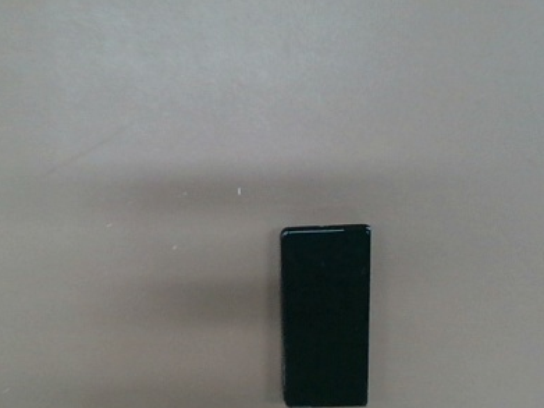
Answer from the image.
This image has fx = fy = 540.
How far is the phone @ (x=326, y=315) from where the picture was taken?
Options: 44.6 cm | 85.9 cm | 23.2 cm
44.6 cm
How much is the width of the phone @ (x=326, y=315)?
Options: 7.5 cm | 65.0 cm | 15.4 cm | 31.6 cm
7.5 cm
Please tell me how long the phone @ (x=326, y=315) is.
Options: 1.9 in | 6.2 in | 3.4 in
6.2 in
